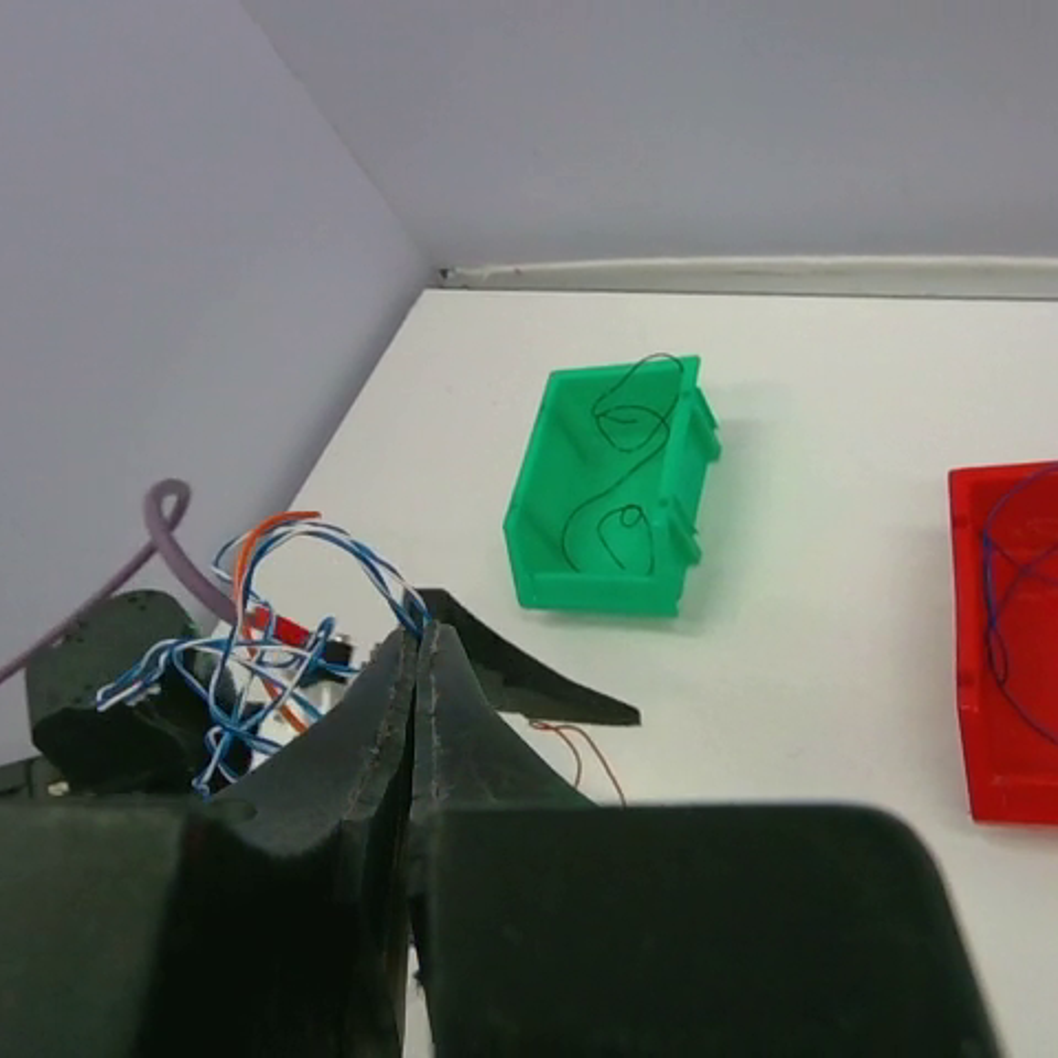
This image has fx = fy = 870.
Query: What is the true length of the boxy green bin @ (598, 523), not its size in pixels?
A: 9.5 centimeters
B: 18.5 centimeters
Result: B
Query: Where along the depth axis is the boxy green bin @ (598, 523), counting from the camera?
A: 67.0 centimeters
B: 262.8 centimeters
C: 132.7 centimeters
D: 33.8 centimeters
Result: A
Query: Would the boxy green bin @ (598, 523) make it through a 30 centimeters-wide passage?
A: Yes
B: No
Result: A
